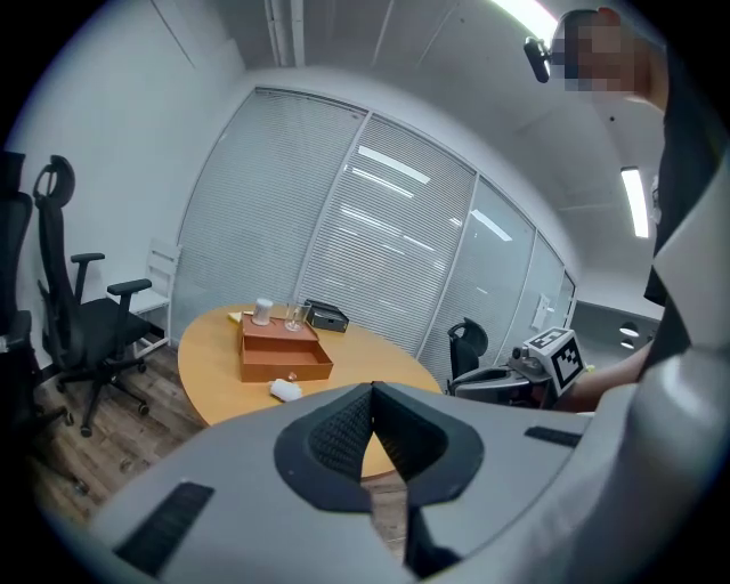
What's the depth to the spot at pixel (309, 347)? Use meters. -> about 0.55 m
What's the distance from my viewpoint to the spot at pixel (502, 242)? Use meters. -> about 1.43 m
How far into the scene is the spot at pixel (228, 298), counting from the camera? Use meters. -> about 1.08 m
